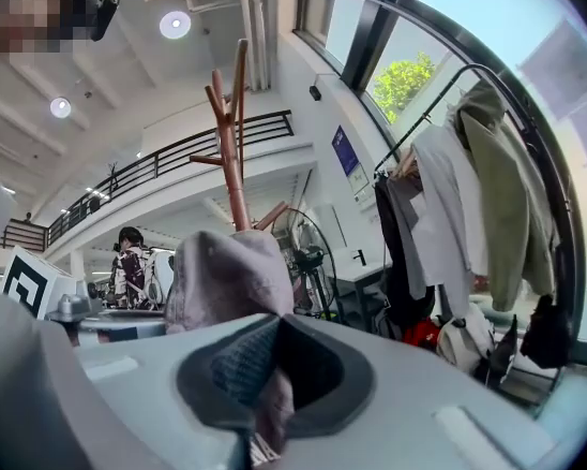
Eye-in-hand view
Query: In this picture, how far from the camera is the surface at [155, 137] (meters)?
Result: 2.458 meters or so.
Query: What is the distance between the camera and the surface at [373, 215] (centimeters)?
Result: 138.8 centimeters, roughly.
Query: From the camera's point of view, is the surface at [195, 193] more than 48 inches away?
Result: Yep
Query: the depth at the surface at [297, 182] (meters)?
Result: Around 3.344 meters.
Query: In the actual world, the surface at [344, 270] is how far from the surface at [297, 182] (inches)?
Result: I get 89.8 inches.
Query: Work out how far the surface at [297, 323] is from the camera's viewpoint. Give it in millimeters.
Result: Close to 99 millimeters.
